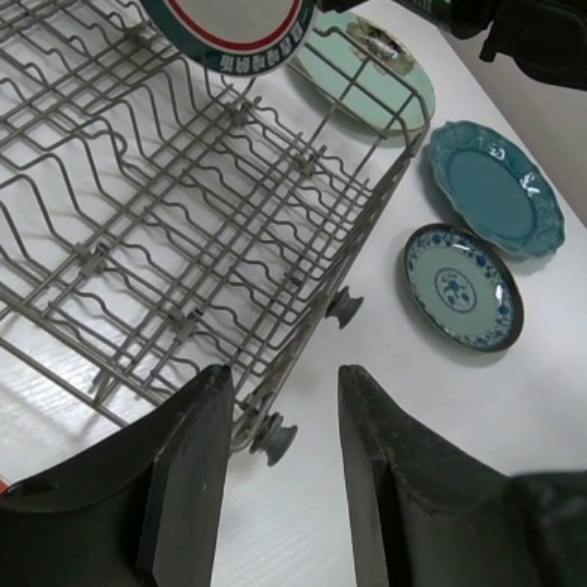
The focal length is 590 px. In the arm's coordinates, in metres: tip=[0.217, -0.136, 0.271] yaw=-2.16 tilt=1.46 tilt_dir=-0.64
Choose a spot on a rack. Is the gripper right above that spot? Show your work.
Rack: at (29, 158)
Where the gripper would land: (105, 548)
Error right in the image ≈ -0.107 m
Error up in the image ≈ 0.277 m
Image right, in the arm's axes = (cos(yaw), sin(yaw)) = (cos(-2.16), sin(-2.16)) = (-0.556, -0.831)
Image up, in the arm's axes = (-sin(yaw), cos(yaw)) = (0.831, -0.556)
Move = error right · image right + error up · image up = -0.107 · (-0.556, -0.831) + 0.277 · (0.831, -0.556) = (0.290, -0.065) m
New position = tip + move = (0.217, -0.136) + (0.290, -0.065) = (0.507, -0.201) m
Length of the move = √(0.290² + (-0.065)²) = 0.297 m
Lined up (within 0.02 m)? 0.297 ≥ 0.02, so no
